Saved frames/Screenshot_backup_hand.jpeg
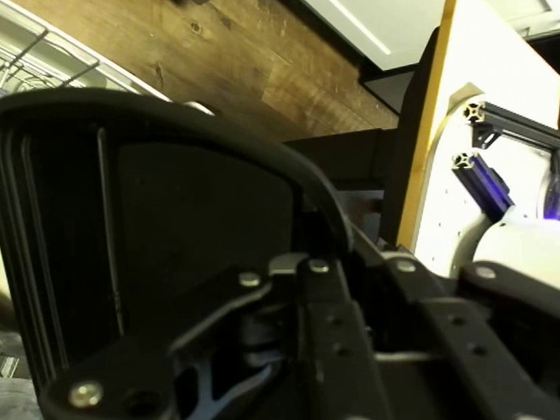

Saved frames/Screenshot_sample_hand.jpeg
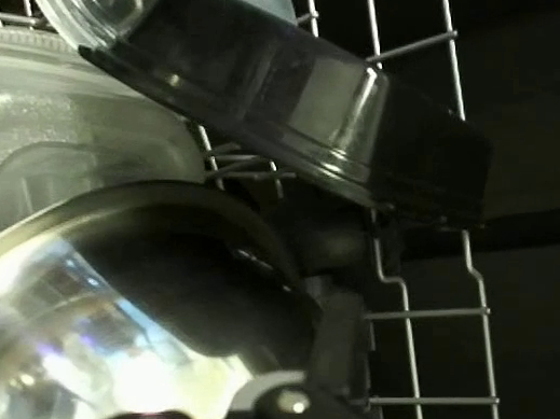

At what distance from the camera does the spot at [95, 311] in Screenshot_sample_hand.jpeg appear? Estimated at 33 centimetres.
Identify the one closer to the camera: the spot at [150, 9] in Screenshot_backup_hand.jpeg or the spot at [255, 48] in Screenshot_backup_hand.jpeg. That would be the spot at [150, 9] in Screenshot_backup_hand.jpeg.
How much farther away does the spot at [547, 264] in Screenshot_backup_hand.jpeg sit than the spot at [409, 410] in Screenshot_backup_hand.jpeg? The spot at [547, 264] in Screenshot_backup_hand.jpeg sits 45 centimetres further back.
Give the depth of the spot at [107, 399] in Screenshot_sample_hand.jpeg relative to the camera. I'd estimate 32 centimetres.
